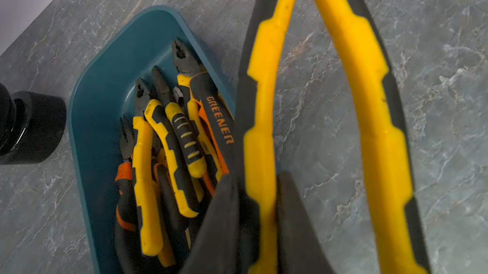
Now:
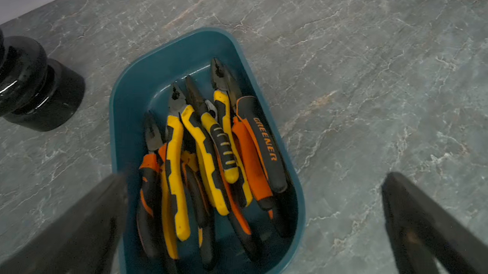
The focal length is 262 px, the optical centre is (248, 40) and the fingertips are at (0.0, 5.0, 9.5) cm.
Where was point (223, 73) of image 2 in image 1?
[184, 52]
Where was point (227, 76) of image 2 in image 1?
[187, 55]
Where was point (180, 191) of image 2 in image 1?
[148, 199]
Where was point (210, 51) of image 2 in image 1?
[171, 32]
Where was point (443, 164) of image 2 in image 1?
[457, 83]
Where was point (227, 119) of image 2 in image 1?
[193, 103]
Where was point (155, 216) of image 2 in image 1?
[135, 230]
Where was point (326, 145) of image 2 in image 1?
[311, 100]
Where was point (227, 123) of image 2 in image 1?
[193, 108]
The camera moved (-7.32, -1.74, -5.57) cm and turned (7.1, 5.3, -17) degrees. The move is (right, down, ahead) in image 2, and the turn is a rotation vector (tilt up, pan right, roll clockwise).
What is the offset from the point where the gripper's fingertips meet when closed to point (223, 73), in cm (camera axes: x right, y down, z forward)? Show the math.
Same point in image 1: (184, 52)
Lens distortion: small
With the camera's turn undone = (184, 52) rotated by (-7.1, -5.3, 17) degrees = (152, 61)
Shift in x = 152 − 223 = -71 px
Pixels from centre = 152 − 248 = -96 px
Depth = (focal length × move right − pixels from centre × move ahead) ÷ shift = (262 × (-7.32) − (-96) × (-5.57)) ÷ (-71) = (-1917.84 − 534.72) ÷ (-71) = -2452.56 ÷ (-71) = 34.5 cm
Right of the camera ≈ -3.3 cm
Down from the camera ≈ 4.1 cm
From the fingertips = (right, down, depth) − fingertips = (-3.3, 4.1, 34.5) − (0.0, 5.0, 9.5) = (-3.3, -0.9, 25.0) cm
Between the fingers? no
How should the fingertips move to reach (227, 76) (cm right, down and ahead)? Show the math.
Same point in image 1: (187, 55)
Lens distortion: small
With the camera's turn undone = (187, 55) rotated by (-7.1, -5.3, 17) degrees = (154, 65)
Shift in x = 154 − 227 = -73 px
Pixels from centre = 154 − 248 = -94 px
Depth = (focal length × move right − pixels from centre × move ahead) ÷ shift = (262 × (-7.32) − (-94) × (-5.57)) ÷ (-73) = (-1917.84 − 523.58) ÷ (-73) = -2441.42 ÷ (-73) = 33.4 cm
Right of the camera ≈ -2.7 cm
Down from the camera ≈ 4.3 cm
From the fingertips = (right, down, depth) − fingertips = (-2.7, 4.3, 33.4) − (0.0, 5.0, 9.5) = (-2.7, -0.7, 23.9) cm
Between the fingers? no
